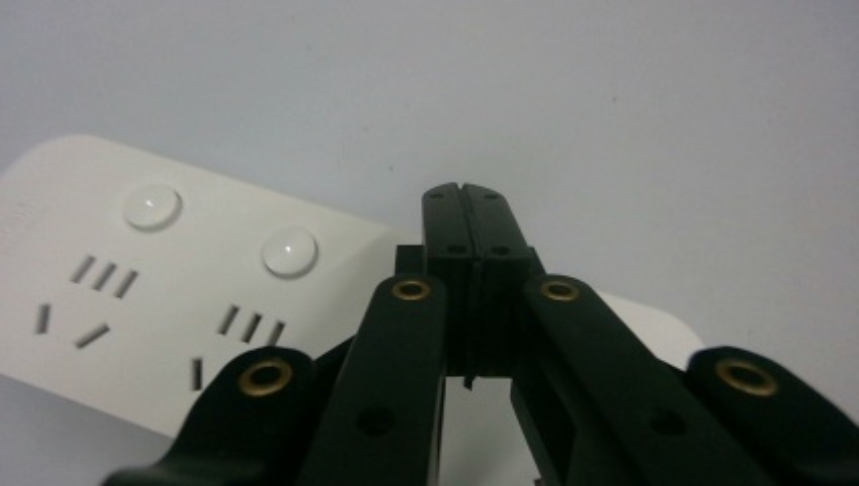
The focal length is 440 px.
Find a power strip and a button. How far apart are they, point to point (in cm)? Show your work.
Power strip: pixel (175, 268), depth: about 11.7 cm
Button: pixel (290, 246), depth: about 12.0 cm
Offset across the image: about 3.1 cm
Depth offset = 12.0 - 11.7 = 0.3 cm
Straight-line distance = sqrt(offset across the image^2 + depth offset^2) = sqrt(3.1^2 + 0.3^2) = 3.1 cm
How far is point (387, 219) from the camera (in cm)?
16.5
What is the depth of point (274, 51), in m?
0.204
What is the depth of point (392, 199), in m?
0.169
